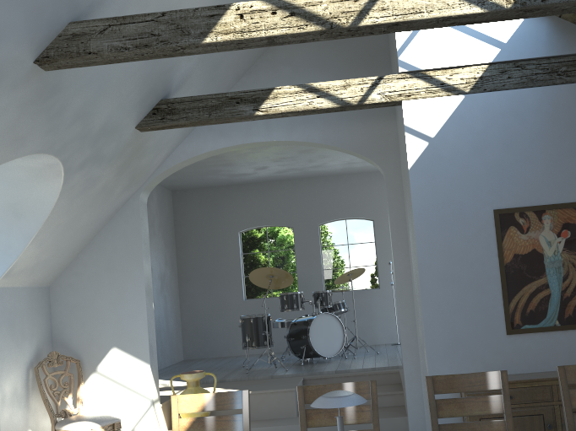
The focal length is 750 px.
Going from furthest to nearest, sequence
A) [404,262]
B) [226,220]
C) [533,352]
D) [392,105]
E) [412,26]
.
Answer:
1. [226,220]
2. [404,262]
3. [392,105]
4. [533,352]
5. [412,26]

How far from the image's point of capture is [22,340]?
7224 mm

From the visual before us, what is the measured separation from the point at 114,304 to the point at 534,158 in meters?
4.42

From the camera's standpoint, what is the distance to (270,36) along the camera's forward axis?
4.55 m

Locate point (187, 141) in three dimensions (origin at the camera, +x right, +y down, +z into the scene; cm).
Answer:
(-106, -78, 790)

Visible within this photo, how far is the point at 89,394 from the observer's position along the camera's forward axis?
7778mm

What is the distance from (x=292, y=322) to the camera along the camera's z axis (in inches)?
423

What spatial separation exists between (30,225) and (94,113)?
1396mm

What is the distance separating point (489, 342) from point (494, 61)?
2.38 meters

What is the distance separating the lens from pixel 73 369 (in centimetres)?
783

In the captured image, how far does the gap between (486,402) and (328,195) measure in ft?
28.9

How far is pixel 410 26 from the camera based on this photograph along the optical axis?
4.55 meters

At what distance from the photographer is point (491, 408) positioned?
13.7 feet

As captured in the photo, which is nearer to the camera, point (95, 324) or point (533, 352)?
point (533, 352)

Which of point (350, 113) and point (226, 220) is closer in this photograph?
point (350, 113)

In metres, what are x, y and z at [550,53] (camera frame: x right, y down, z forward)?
(2.22, -1.37, 6.28)

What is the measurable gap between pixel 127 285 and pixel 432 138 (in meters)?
3.54

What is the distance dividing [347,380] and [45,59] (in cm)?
576

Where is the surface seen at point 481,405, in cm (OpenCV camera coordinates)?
(110, 108, 421)

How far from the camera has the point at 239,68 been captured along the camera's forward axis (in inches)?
301

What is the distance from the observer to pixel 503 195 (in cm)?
622

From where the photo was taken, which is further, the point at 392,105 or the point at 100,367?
the point at 100,367

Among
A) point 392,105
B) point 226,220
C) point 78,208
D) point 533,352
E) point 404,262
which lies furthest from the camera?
point 226,220
